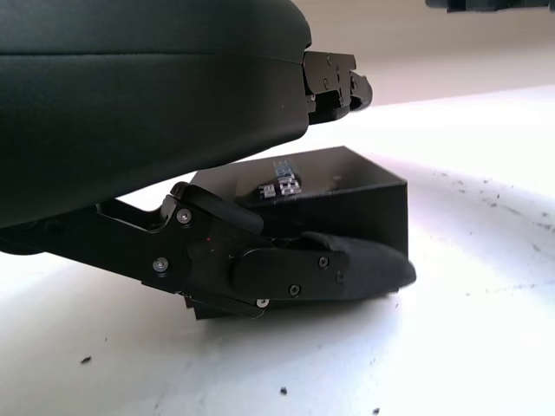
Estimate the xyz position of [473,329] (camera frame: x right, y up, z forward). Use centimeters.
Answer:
(7.2, -4.5, 12.3)

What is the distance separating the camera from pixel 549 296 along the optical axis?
13.2cm

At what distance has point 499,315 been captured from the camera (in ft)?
0.418

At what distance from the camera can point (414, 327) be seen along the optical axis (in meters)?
0.128

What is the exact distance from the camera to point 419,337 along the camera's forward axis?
4.83 inches

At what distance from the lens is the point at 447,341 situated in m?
0.120

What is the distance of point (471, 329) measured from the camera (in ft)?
0.403

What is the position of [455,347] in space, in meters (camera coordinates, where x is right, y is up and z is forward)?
(0.062, -0.049, 0.117)

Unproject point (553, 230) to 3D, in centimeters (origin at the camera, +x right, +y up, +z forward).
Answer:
(14.1, -1.3, 17.2)

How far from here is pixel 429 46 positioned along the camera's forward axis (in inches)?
20.28

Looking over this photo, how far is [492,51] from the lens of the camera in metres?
0.526

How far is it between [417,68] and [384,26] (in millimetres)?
84

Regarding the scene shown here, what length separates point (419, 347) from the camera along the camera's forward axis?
11.9 centimetres
